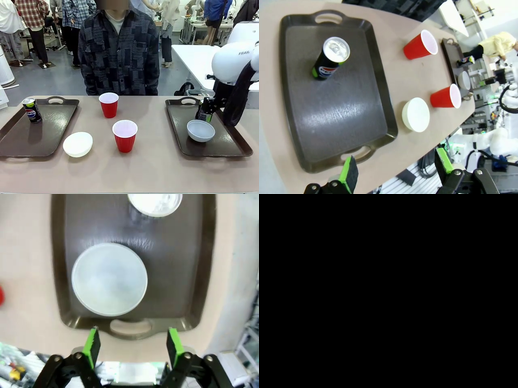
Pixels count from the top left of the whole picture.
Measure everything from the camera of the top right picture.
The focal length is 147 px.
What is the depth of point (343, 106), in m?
0.357
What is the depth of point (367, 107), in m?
0.403
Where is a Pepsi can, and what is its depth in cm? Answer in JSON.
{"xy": [331, 56], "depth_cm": 23.5}
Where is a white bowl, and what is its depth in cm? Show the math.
Pixel: (416, 114)
Edge pixels: (415, 97), (415, 131)
Size in pixels = 131 - 97 = 34 px
Actual size ≈ 11.0 cm
Depth = focal length · actual size / size in pixels = 147 · 11.0 / 34 = 47.6 cm
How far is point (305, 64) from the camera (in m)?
0.308
